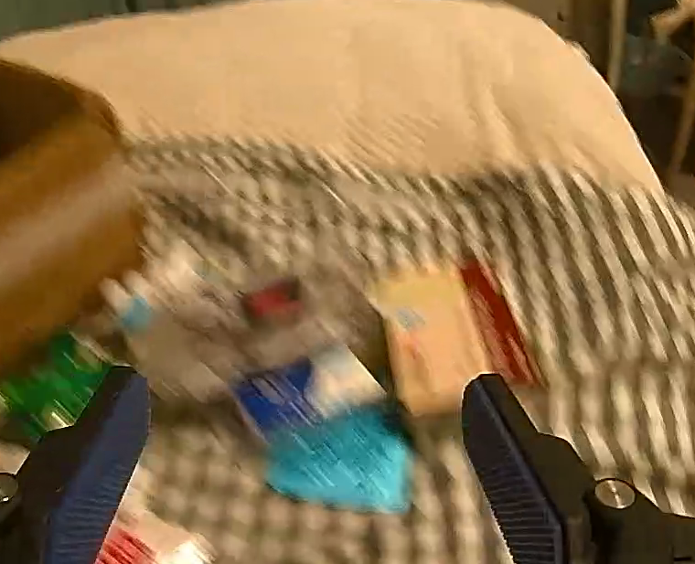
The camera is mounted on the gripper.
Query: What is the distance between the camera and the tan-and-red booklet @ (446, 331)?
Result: Estimated at 32.0 centimetres.
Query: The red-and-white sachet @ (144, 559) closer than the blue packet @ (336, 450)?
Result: Yep.
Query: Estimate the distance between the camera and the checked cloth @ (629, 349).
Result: That's 30.0 centimetres.
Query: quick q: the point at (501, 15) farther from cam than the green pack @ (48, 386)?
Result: Yep.
